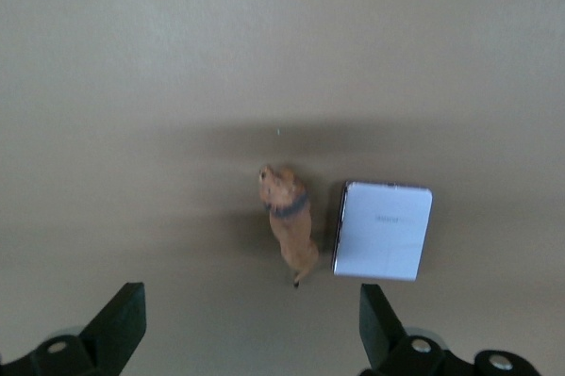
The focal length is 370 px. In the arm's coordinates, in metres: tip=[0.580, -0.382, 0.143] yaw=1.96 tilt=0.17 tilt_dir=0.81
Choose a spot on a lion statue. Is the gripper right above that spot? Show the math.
Lion statue: at (288, 223)
Going straight down, the gripper lands at: (251, 185)
Gap right in the picture ≈ 0.026 m
Gap up in the picture ≈ -0.014 m
Picture right, in the arm's axes = (cos(yaw), sin(yaw)) = (cos(1.96), sin(1.96)) = (-0.379, 0.925)
Picture up, in the arm's axes = (-sin(yaw), cos(yaw)) = (-0.925, -0.379)
Move = gap right × picture right + gap up × picture up = 0.026 × (-0.379, 0.925) + (-0.014) × (-0.925, -0.379) = (0.003, 0.029) m
New position = tip + move = (0.580, -0.382) + (0.003, 0.029) = (0.583, -0.353) m
Length of the move = √(0.003² + 0.029²) = 0.029 m
Lined up (within 0.02 m)? 0.029 ≥ 0.02, so no
